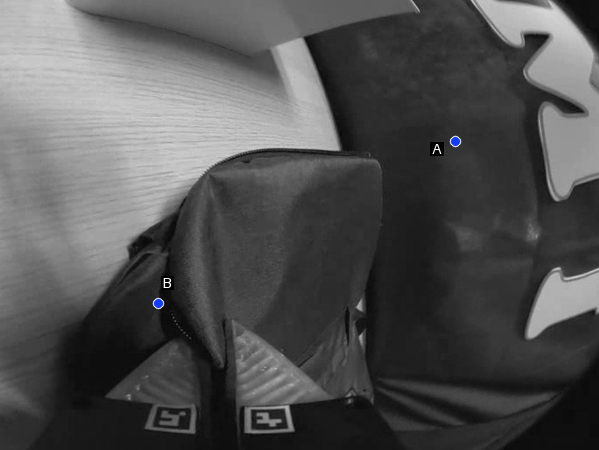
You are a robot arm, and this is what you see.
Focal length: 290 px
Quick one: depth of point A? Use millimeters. 397 millimetres
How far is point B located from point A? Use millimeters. 476 millimetres
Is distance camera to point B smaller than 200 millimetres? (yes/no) Yes
